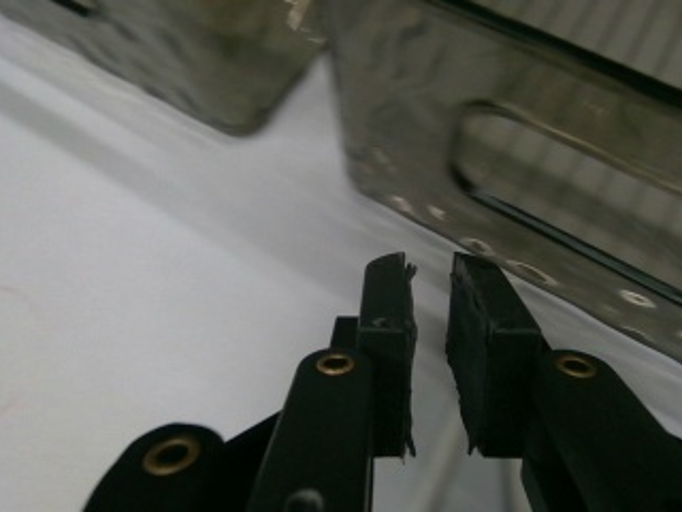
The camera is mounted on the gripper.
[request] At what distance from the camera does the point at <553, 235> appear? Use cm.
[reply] Roughly 9.8 cm
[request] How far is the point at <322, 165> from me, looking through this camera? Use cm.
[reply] Roughly 14.5 cm
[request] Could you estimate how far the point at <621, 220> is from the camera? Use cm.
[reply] Roughly 8.3 cm
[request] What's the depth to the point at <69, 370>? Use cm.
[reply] Roughly 13.0 cm
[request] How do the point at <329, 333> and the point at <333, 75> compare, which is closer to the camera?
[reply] The point at <333, 75>
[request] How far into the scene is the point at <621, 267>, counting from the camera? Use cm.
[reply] Roughly 9.3 cm
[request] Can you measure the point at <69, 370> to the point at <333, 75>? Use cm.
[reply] Roughly 10.4 cm
